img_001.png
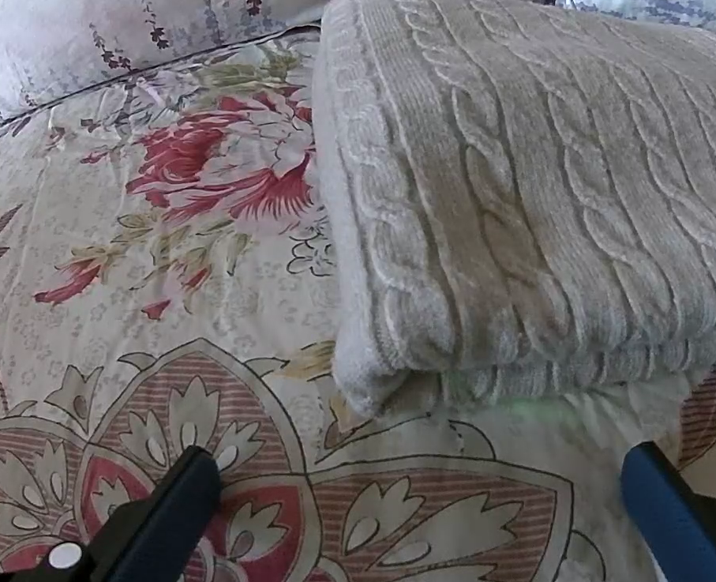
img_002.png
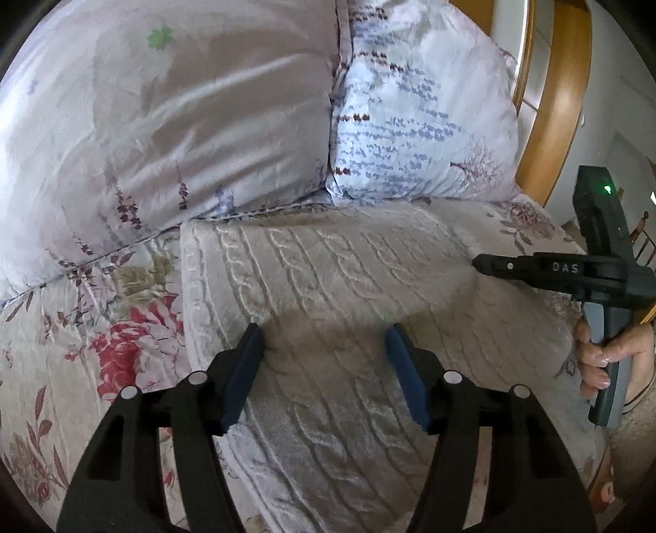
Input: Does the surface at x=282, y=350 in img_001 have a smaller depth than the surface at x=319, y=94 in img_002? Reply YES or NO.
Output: YES
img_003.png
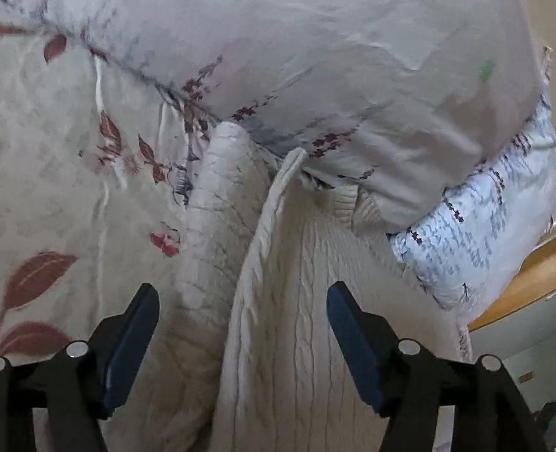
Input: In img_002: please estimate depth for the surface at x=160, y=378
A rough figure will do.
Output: Approximately 13 cm
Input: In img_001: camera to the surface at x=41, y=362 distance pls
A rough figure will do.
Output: Approximately 14 cm
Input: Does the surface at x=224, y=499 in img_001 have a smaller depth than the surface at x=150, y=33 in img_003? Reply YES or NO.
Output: YES
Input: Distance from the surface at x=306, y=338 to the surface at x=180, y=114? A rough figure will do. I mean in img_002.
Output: Approximately 19 cm
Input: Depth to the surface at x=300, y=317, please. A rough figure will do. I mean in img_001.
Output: Approximately 14 cm
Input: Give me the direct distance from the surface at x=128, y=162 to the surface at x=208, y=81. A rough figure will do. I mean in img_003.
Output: Approximately 7 cm
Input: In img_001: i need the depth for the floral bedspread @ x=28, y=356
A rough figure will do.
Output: Approximately 14 cm
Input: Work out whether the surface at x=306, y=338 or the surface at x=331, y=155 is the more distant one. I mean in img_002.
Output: The surface at x=331, y=155
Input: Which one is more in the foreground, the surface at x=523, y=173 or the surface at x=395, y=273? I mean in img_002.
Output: The surface at x=395, y=273
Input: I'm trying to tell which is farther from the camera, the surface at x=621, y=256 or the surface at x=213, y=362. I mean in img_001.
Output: The surface at x=213, y=362
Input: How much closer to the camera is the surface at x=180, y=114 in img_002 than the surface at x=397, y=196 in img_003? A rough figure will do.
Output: 14 cm
